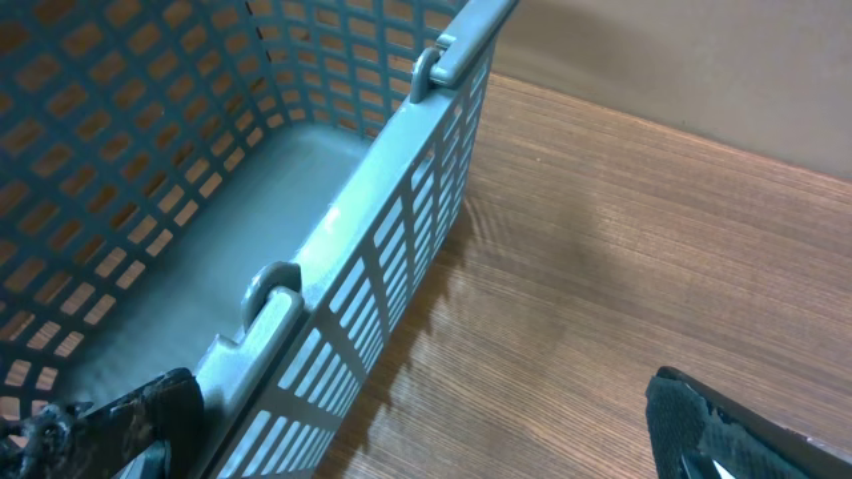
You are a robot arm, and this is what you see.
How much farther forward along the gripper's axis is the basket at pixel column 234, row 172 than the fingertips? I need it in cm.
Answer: 37.2 cm.
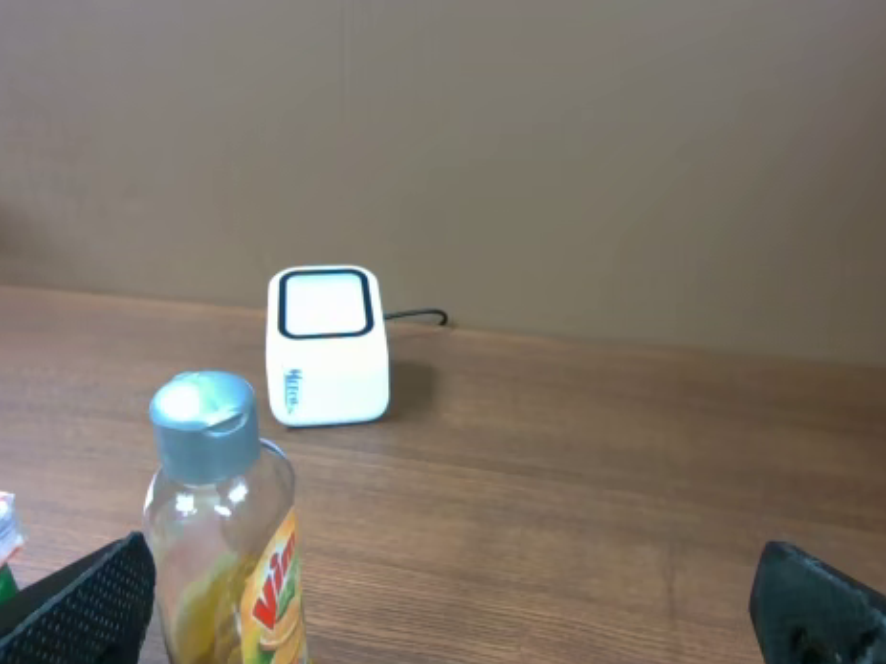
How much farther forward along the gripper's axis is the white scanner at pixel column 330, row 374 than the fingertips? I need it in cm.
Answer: 33.2 cm.
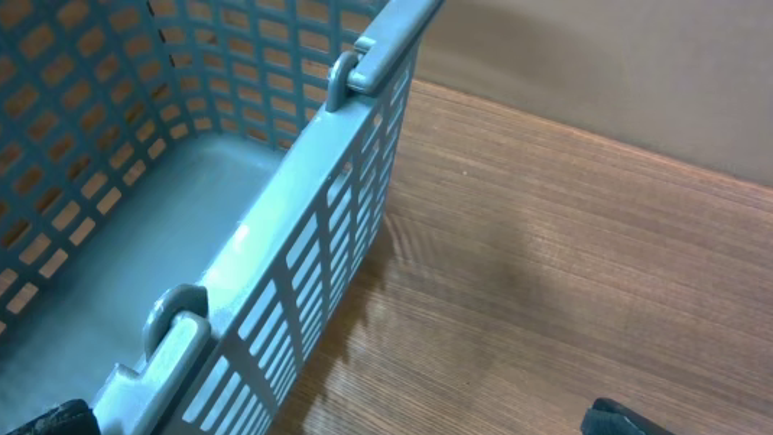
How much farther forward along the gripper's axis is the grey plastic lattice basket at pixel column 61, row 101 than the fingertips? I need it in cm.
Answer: 29.6 cm.
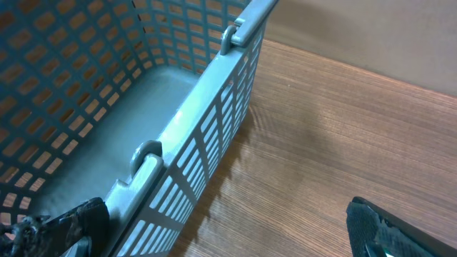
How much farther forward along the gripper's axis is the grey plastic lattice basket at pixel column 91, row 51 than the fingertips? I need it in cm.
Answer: 29.9 cm.
